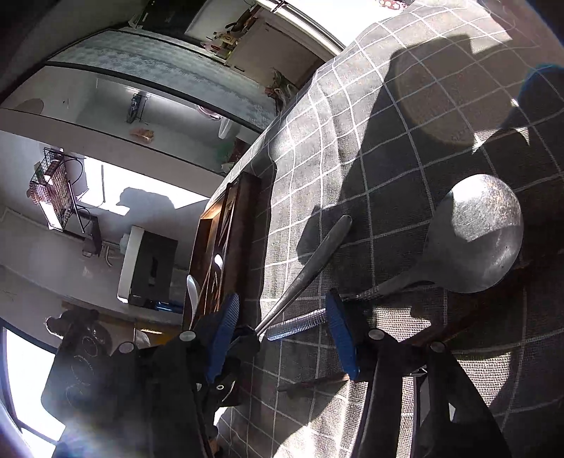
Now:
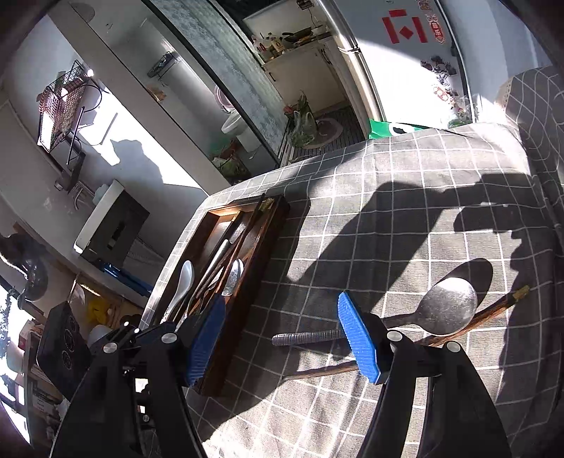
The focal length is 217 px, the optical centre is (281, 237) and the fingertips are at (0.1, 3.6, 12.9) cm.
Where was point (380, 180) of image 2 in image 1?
[334, 102]
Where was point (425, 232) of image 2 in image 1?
[402, 132]
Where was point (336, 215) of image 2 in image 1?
[299, 166]
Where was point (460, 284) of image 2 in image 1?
[482, 185]
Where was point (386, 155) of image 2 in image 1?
[330, 74]
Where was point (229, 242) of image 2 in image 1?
[219, 240]
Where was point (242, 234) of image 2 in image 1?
[226, 228]
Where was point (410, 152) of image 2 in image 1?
[354, 56]
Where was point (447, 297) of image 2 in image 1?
[468, 216]
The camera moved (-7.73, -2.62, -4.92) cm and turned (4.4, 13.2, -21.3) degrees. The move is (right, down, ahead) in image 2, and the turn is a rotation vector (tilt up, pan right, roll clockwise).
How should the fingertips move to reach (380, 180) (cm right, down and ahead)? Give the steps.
Same point in image 1: (334, 102)
Lens distortion: significant, but it mostly cancels in the depth
Without the rotation = (334, 102) rotated by (-4.4, -13.2, 21.3) degrees = (321, 147)
Shift in x = 321 − 380 = -59 px
Pixels from centre = 321 − 281 = 40 px
Depth = (focal length × move right − pixels from centre × move ahead) / shift = (217 × (-7.73) − 40 × (-4.92)) / (-59) = (-1677.41 − (-196.8)) / (-59) = -1480.61 / (-59) = 25.1 cm
Right of the camera ≈ 12.8 cm
Down from the camera ≈ -7.4 cm
Offset = (right, down, depth) − fingertips = (12.8, -7.4, 25.1) − (0.1, 3.6, 12.9) = (12.7, -11.0, 12.2) cm
Is that point where the fingertips would close? no
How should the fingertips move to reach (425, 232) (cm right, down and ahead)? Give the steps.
Same point in image 1: (402, 132)
Lens distortion: too large to triangulate
Depth by eye ≈ 18.7 cm
Right of the camera ≈ 14.8 cm
Down from the camera ≈ -0.5 cm
Offset = (right, down, depth) − fingertips = (14.8, -0.5, 18.7) − (0.1, 3.6, 12.9) = (14.7, -4.1, 5.8) cm
Is that point where the fingertips would close? no
